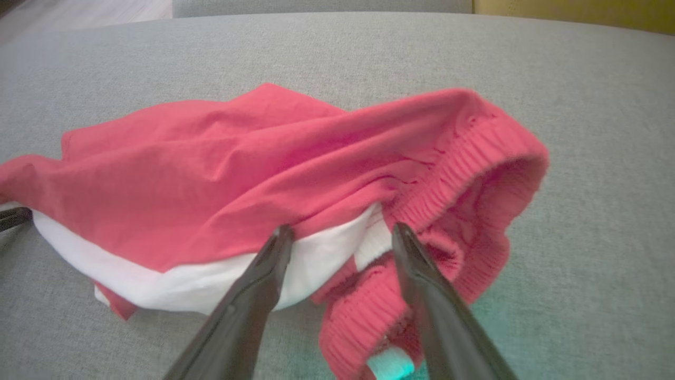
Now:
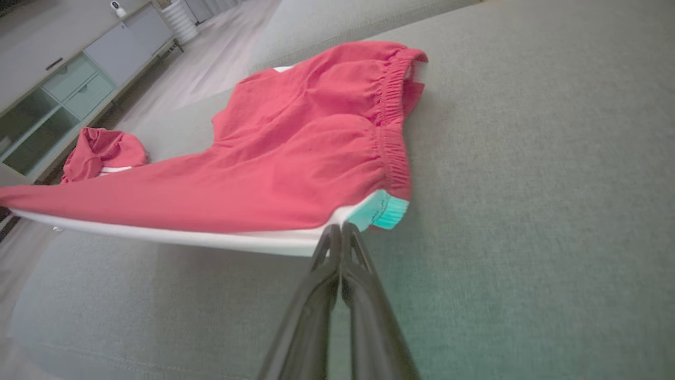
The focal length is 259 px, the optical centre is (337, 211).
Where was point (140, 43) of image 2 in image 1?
out of view
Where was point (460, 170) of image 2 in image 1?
hidden
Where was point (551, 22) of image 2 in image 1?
[545, 91]
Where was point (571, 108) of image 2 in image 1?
[537, 254]
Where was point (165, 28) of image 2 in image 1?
out of view
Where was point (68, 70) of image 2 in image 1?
out of view
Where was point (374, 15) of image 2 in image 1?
out of view
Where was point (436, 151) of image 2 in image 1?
hidden
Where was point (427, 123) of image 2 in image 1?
hidden
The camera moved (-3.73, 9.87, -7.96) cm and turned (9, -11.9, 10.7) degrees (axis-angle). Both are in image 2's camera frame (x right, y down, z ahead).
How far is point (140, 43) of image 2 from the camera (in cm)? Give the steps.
Same point in image 1: out of view, so can't triangulate
Depth: about 225.4 cm
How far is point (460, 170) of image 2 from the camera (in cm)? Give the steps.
Same point in image 1: hidden, so can't triangulate
Depth: about 19.9 cm
